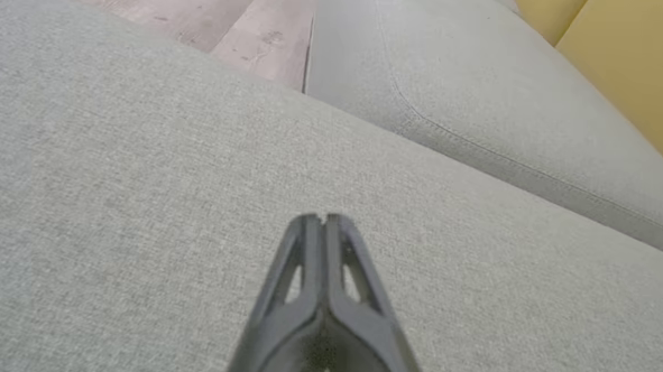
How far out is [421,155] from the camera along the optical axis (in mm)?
411

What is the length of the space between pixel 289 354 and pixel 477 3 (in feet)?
4.11

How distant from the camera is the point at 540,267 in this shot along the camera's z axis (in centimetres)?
32.5

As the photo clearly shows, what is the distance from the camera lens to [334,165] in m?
0.32

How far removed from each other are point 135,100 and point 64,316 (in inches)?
5.80

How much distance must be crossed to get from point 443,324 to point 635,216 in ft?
1.73

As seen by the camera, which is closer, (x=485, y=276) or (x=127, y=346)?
(x=127, y=346)

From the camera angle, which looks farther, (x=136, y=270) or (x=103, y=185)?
(x=103, y=185)

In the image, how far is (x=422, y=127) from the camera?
0.61 metres

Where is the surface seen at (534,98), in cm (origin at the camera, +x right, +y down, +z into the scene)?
(27.3, -11.9, 74.5)

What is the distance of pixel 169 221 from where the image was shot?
222 millimetres

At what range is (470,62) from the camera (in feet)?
2.48

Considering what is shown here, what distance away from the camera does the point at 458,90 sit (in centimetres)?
66.3

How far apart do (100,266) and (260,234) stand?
7.0cm

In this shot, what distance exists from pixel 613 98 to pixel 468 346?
1.18m

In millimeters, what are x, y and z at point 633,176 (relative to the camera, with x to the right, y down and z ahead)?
(385, -12, 704)

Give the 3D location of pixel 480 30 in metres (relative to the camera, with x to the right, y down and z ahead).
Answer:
(0.255, -0.267, 0.945)

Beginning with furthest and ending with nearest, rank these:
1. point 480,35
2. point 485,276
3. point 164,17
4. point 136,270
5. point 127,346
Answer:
point 164,17 → point 480,35 → point 485,276 → point 136,270 → point 127,346

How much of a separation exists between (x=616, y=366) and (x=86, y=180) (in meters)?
0.26

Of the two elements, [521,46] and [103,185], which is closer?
[103,185]

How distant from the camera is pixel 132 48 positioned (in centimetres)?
34.7

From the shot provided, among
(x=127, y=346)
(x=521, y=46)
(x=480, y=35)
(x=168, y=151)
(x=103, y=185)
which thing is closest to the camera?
(x=127, y=346)

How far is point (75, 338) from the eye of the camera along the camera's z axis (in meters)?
0.17
